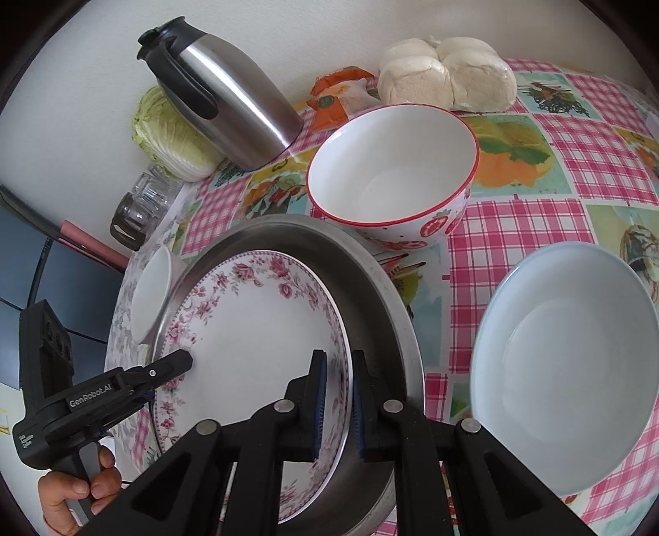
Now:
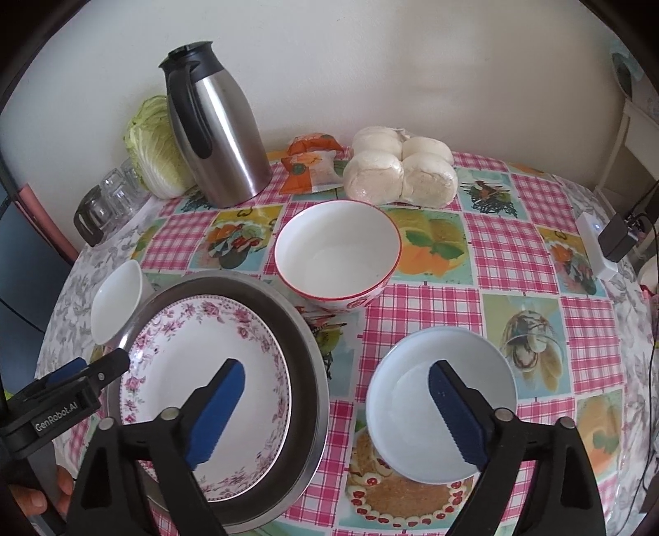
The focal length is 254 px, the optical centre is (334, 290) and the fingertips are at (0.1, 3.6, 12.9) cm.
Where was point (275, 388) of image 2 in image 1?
[333, 358]
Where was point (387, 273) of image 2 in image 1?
[468, 176]
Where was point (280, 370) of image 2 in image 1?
[334, 327]
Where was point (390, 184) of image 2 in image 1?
[437, 89]
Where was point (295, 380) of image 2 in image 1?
[364, 342]
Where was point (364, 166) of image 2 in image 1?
[399, 73]
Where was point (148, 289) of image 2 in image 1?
[182, 272]
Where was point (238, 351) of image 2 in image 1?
[285, 317]
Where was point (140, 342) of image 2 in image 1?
[173, 332]
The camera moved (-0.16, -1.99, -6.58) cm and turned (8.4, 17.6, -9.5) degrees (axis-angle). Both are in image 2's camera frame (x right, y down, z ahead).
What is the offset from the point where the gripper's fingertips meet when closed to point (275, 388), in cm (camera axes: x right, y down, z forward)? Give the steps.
Match in image 1: (333, 358)
Lens distortion: too large to triangulate
Depth ~ 18.3 cm
Right of the camera ~ -4.5 cm
Down from the camera ~ 7.6 cm
Offset = (right, down, depth) - fingertips = (-4.5, 7.6, 18.3) - (0.1, 3.6, 12.9) = (-4.6, 4.0, 5.4) cm
Between the fingers? no
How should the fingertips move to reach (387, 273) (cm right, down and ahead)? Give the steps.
Match in image 1: (468, 176)
Lens distortion: too large to triangulate
Depth ~ 19.7 cm
Right of the camera = (x - centre x) * depth / focal length = (387 - 334) * 19.7 / 254 = 4.1 cm
Down from the camera = (y - centre y) * depth / focal length = (273 - 290) * 19.7 / 254 = -1.3 cm
Offset = (right, down, depth) - fingertips = (4.1, -1.3, 19.7) - (0.1, 3.6, 12.9) = (4.0, -4.9, 6.8) cm
Between the fingers? no
